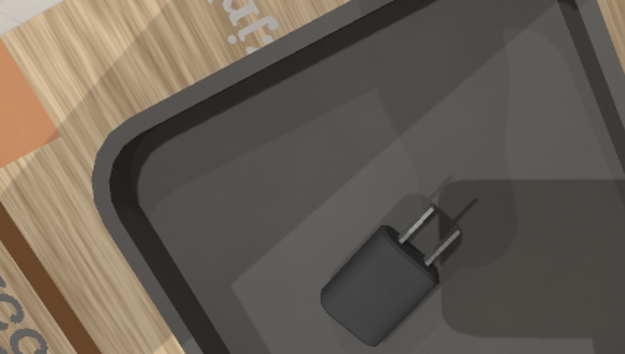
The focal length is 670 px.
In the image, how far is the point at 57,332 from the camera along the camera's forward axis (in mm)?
276

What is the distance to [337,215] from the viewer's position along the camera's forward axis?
252mm

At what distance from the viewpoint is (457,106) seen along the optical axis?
23.9 centimetres

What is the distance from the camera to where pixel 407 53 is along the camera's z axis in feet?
0.778

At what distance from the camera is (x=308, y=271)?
257 mm

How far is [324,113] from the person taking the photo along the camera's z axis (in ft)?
0.802

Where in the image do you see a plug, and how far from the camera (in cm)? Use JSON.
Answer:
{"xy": [382, 283], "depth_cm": 23.3}

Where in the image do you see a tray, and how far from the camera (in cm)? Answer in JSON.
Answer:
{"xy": [375, 144], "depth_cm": 24.5}

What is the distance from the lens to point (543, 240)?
0.808 ft
